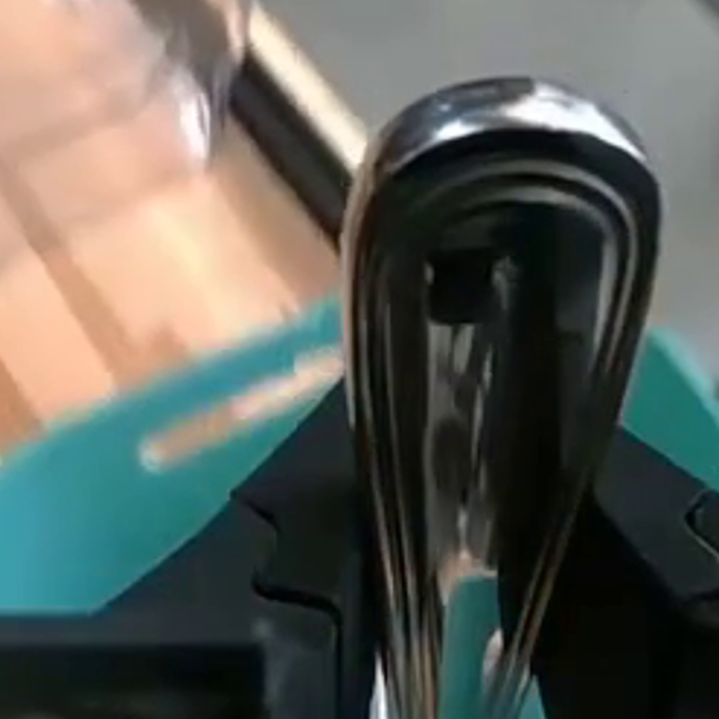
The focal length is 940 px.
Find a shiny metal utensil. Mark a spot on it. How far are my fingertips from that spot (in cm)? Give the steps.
Where the fingertips would meet: at (451, 407), depth ≈ 10.9 cm
Shiny metal utensil: at (502, 225), depth ≈ 6.5 cm
Ahead = object depth - fingertip depth = 6.5 - 10.9 = -4.4 cm
Right of the fingertips ≈ -0.1 cm
Down from the fingertips ≈ -2.0 cm
Distance = √(ahead² + right² + down²) = √((-4.4)² + (-0.1)² + (-2.0)²) = 4.8 cm
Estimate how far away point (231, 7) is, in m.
0.406
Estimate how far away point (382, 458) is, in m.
0.071
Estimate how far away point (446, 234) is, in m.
0.065
